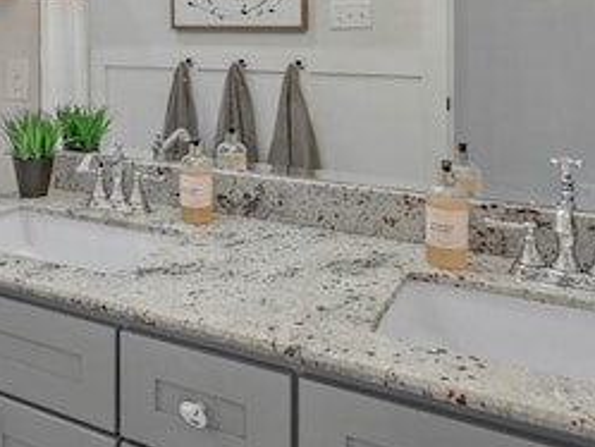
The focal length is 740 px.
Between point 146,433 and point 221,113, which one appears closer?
point 146,433

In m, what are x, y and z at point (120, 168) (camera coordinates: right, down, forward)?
(-0.44, -0.13, 1.78)

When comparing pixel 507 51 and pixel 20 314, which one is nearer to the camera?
pixel 20 314

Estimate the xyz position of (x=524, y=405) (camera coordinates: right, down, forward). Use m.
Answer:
(0.25, 0.20, 0.97)

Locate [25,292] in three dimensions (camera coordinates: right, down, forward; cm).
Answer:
(-48, 13, 128)

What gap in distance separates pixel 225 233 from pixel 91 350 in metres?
0.47

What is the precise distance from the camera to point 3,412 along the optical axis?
4.38ft

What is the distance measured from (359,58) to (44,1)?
89 cm

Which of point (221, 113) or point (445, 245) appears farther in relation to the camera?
point (221, 113)

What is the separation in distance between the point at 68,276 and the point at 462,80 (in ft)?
2.84

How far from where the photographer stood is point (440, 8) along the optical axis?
1534 millimetres

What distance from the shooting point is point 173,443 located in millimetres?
1193

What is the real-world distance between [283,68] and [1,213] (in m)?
0.75

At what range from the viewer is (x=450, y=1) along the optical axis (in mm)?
1525

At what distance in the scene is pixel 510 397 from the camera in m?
0.98

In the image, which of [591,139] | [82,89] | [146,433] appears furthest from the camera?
[82,89]

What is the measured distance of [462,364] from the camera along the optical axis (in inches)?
41.5

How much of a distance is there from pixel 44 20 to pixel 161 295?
1.05 metres

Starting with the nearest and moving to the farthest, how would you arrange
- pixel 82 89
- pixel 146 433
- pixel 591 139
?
pixel 146 433
pixel 591 139
pixel 82 89

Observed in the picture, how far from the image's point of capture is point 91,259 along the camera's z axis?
1.66 meters

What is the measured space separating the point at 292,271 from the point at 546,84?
0.61 meters

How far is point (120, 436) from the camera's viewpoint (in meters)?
1.23

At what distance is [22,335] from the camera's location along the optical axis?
129 cm
